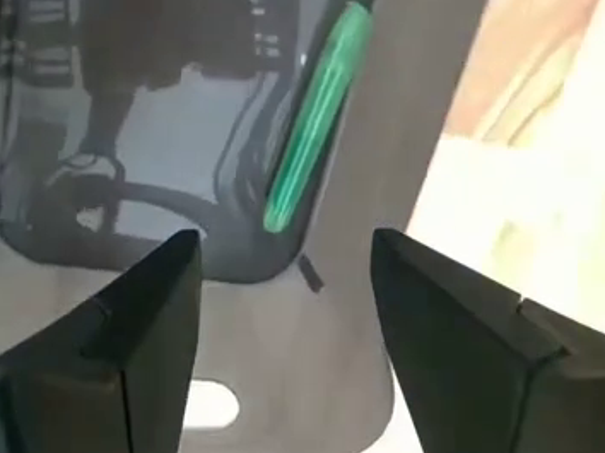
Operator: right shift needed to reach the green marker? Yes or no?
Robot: yes
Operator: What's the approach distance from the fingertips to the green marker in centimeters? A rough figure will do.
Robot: 10
